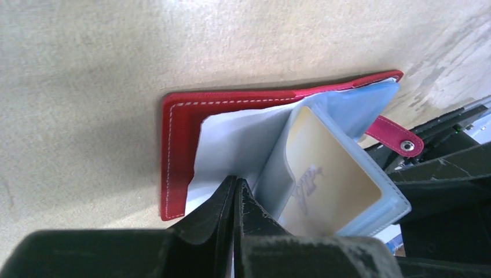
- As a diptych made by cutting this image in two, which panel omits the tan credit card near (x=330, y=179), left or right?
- Left.
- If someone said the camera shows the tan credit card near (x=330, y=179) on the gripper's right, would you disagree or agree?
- Agree.
